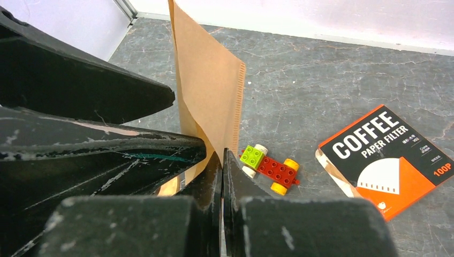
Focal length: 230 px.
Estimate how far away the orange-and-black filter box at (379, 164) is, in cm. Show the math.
Real span ≈ 14.0 cm
Edge pixels: (343, 190), (420, 135)
Span in the image = √((420 − 343)² + (190 − 135)²) = 95 px
Distance from the camera = focal length × real span ÷ span in the image = 230 × 14.0 ÷ 95 = 33.9 cm
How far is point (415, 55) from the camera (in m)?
0.447
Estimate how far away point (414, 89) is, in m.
0.423
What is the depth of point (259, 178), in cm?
43.9
